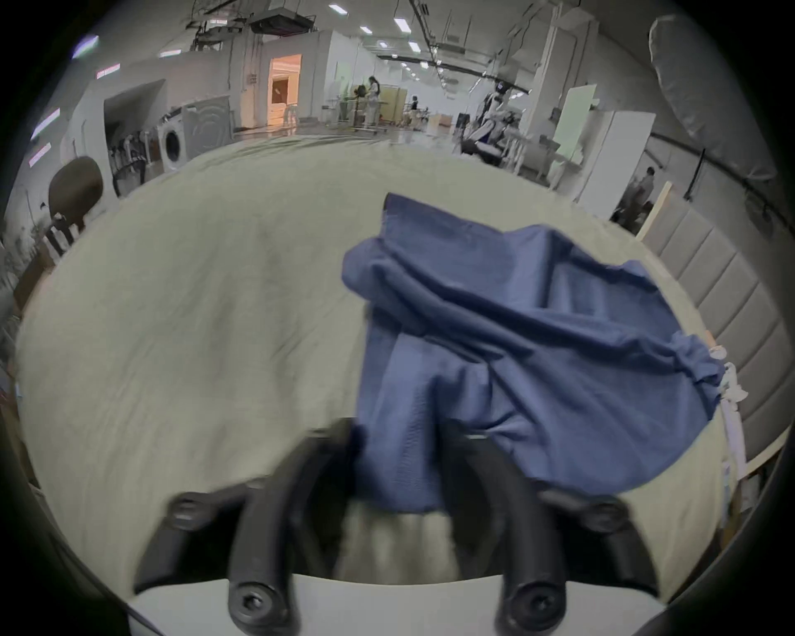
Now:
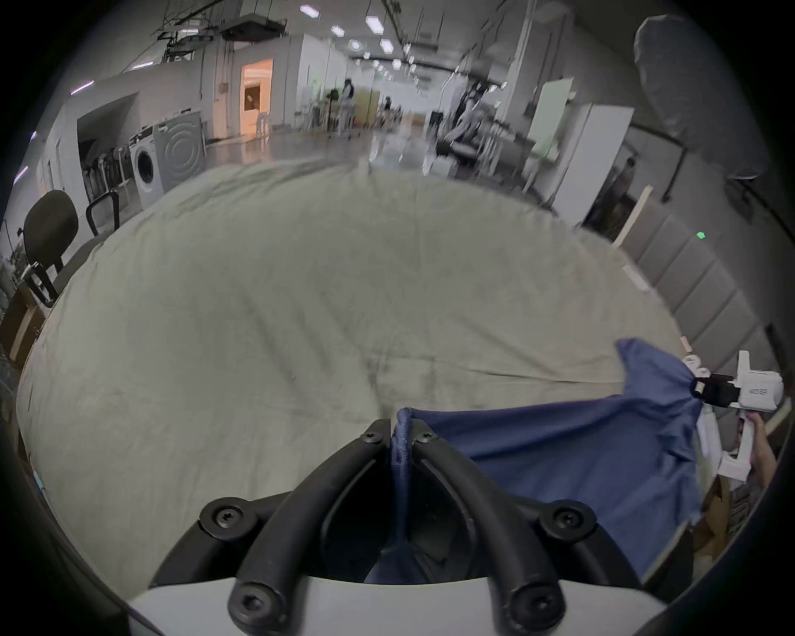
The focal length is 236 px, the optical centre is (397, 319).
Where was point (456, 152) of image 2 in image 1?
[481, 152]
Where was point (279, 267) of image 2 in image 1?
[291, 192]
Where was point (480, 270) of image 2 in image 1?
[495, 215]
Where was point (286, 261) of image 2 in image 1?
[300, 189]
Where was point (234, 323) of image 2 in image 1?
[237, 226]
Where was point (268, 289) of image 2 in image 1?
[278, 204]
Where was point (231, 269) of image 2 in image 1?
[245, 195]
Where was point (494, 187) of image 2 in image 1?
hidden
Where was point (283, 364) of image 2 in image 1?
[275, 252]
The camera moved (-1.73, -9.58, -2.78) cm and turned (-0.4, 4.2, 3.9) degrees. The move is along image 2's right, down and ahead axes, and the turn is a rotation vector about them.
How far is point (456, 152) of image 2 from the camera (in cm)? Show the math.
Match in image 1: (481, 152)
Lens distortion: too large to triangulate
Estimated depth ~ 305.0 cm
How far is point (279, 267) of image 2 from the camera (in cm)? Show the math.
Match in image 1: (291, 192)
Lens distortion: too large to triangulate
Estimated depth ~ 29.0 cm
